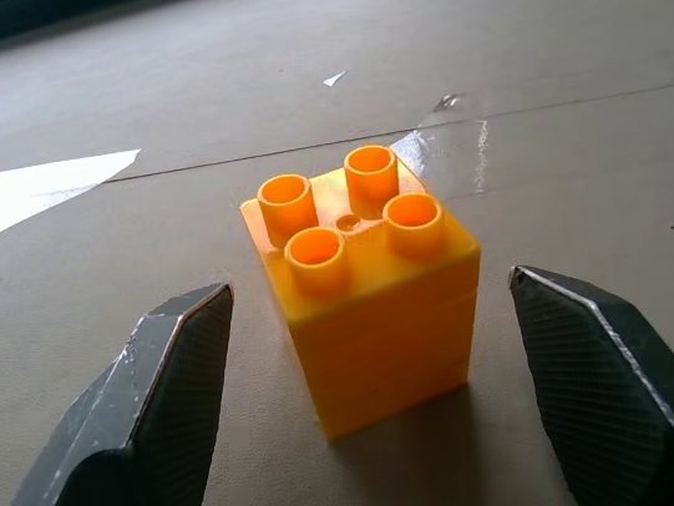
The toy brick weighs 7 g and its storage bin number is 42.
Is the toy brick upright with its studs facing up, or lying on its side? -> Upright, studs facing up
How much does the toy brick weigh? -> The toy brick weighs 7 g.
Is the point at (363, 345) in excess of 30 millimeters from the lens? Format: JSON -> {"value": true}
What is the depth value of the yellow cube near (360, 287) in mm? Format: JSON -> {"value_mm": 79}
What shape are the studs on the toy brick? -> The studs are short, hollow cylinders.
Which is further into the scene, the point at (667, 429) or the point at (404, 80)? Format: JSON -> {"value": "point at (404, 80)"}
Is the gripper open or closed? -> It is open.
